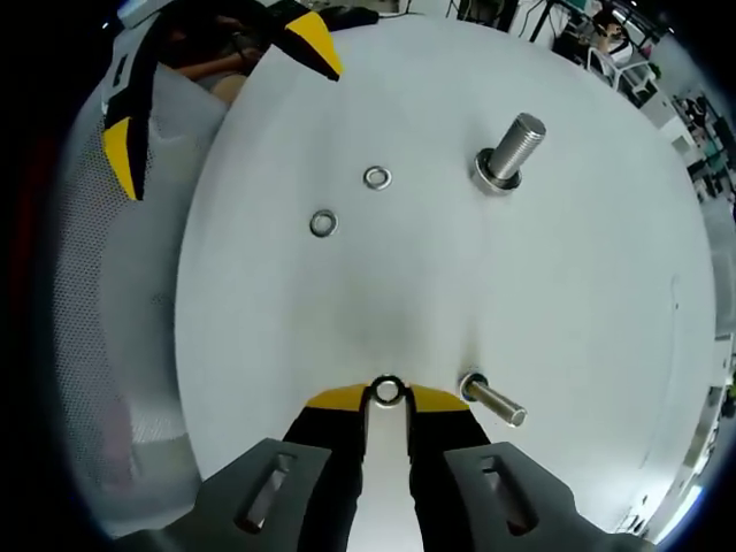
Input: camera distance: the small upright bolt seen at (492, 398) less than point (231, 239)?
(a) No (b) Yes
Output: (b)
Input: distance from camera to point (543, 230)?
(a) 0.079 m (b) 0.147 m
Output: (b)
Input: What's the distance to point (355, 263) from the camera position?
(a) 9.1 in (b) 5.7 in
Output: (b)
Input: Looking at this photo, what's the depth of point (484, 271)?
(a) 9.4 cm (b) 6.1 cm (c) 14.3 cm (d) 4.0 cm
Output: (c)
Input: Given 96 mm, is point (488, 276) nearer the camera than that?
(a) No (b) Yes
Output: (a)
